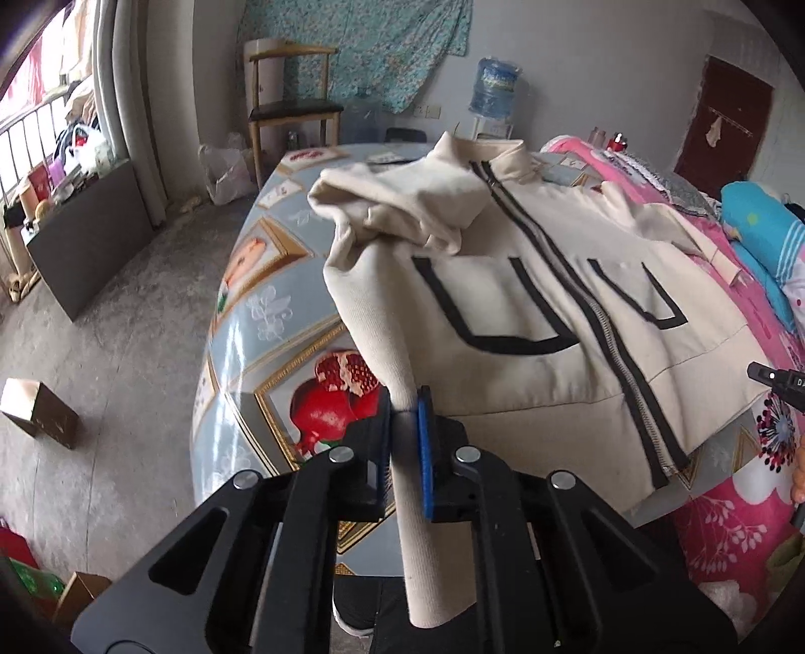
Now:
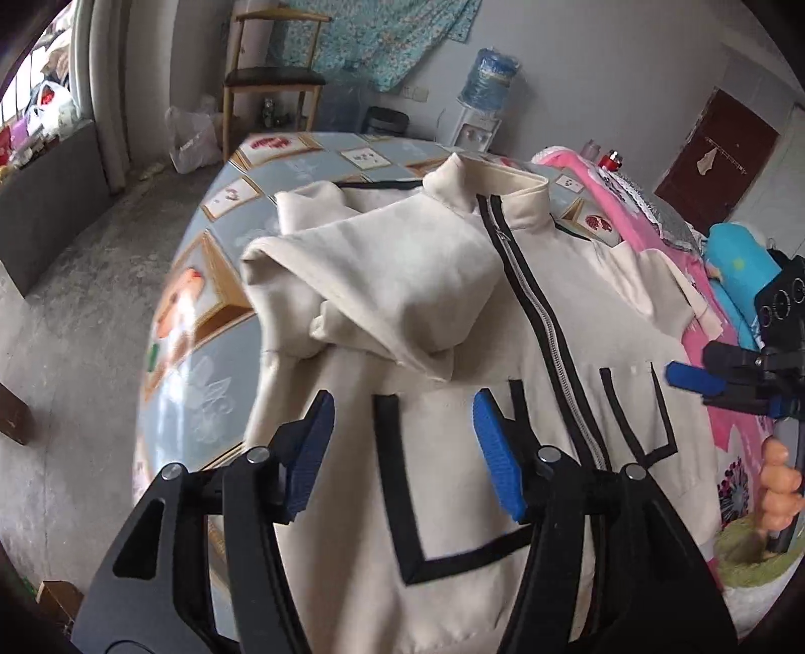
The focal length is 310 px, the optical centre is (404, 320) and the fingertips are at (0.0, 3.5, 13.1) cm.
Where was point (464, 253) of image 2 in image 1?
[458, 179]
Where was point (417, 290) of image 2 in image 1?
[427, 190]
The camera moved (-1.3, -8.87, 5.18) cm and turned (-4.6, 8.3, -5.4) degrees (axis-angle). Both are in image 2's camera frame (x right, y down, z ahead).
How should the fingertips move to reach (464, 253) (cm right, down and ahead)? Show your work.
In image 1: (458, 179)
Lens distortion: too large to triangulate
Depth by eye ≈ 22.1 cm
Right of the camera ≈ 4.4 cm
Down from the camera ≈ -4.9 cm
Offset = (right, down, depth) − fingertips = (4.4, -4.9, 22.1) − (0.0, 3.5, 13.1) = (4.4, -8.4, 9.0) cm
Between the fingers? no
